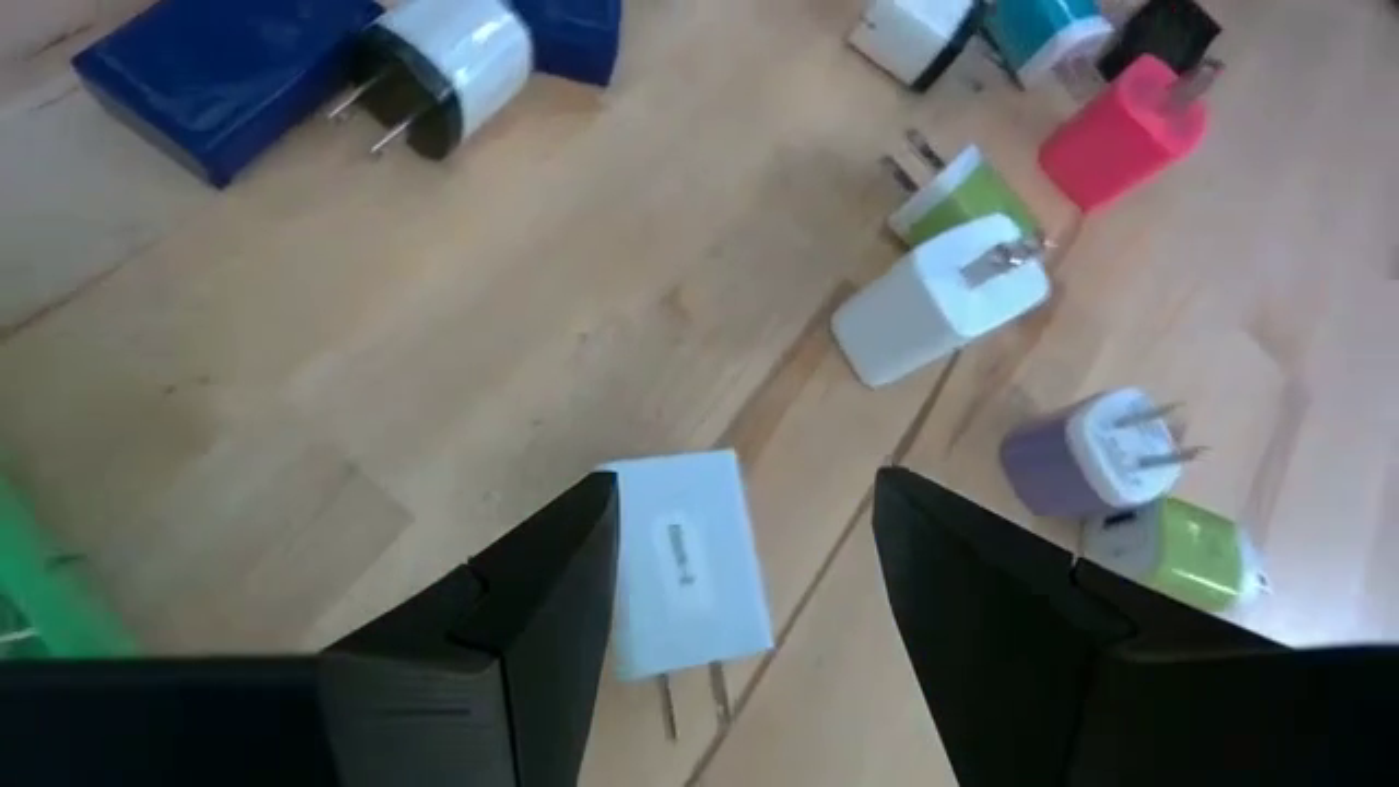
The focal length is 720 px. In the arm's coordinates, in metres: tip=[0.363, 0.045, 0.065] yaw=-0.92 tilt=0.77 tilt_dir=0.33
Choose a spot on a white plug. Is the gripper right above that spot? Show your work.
White plug: pixel (683, 589)
Going straight down, the gripper lands at: (667, 558)
Error right in the picture ≈ 0.004 m
Error up in the picture ≈ -0.007 m
Picture right, in the arm's axes = (cos(yaw), sin(yaw)) = (cos(-0.92), sin(-0.92)) = (0.606, -0.796)
Picture up, in the arm's axes = (-sin(yaw), cos(yaw)) = (0.796, 0.606)
Move = error right * picture right + error up * picture up = 0.004 * (0.606, -0.796) + (-0.007) * (0.796, 0.606) = (-0.003, -0.007) m
Target = tip + move = (0.363, 0.045) + (-0.003, -0.007) = (0.360, 0.038) m
Distance to move = sqrt((-0.003)^2 + (-0.007)^2) = 0.008 m
Lined up (within 0.02 m)? 0.008 < 0.02, so yes
